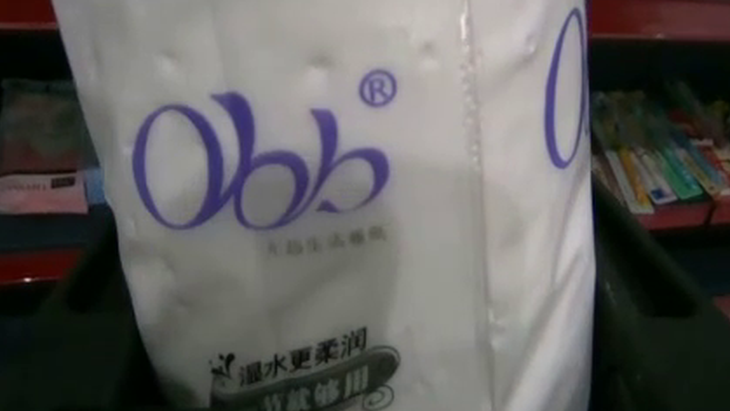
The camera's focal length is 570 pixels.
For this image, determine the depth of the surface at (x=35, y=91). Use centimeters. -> 72.6 cm
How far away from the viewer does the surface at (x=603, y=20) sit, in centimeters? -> 48.3 cm
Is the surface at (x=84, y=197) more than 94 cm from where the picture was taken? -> no
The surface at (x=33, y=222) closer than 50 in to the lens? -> yes
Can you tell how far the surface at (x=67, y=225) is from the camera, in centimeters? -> 68.4 cm
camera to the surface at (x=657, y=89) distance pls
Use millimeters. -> 1072 mm
